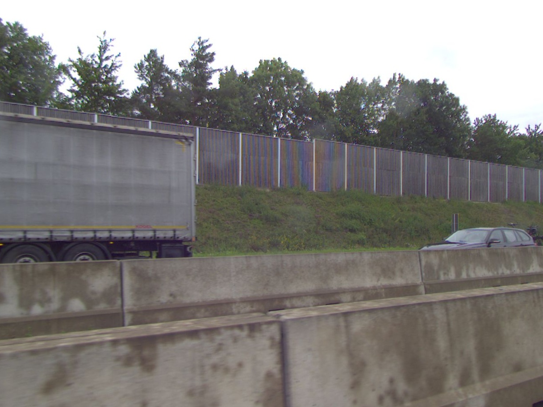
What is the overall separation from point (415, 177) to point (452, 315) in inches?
1945

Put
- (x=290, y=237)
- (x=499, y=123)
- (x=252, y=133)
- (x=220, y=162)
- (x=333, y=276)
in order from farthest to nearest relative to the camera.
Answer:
(x=499, y=123), (x=252, y=133), (x=290, y=237), (x=220, y=162), (x=333, y=276)

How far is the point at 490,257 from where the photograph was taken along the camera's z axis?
10.5m

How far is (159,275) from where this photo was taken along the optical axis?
6133 mm

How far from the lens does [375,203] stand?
137ft

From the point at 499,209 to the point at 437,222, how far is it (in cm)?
1582

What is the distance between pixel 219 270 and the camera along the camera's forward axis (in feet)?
22.0

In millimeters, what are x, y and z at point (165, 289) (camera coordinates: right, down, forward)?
(-1497, 1173, 6140)

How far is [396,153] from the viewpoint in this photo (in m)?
48.7

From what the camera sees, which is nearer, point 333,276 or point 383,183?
point 333,276

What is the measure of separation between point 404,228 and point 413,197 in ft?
31.4

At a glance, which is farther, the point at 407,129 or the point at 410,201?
the point at 407,129

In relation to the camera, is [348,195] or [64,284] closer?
[64,284]

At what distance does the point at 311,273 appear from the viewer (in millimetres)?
7606

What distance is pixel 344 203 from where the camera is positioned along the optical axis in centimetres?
3837

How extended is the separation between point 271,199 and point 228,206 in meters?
22.9

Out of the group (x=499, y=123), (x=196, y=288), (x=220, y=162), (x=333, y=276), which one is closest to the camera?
(x=196, y=288)

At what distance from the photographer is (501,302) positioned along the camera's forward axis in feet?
11.8

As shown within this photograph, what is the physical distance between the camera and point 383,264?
855 cm

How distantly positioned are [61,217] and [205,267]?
575cm

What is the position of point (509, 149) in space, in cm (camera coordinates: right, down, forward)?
(3207, -702, 6108)

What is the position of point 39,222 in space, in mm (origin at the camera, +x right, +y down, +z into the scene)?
(-5531, 449, 10242)

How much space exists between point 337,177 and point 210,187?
32.5m
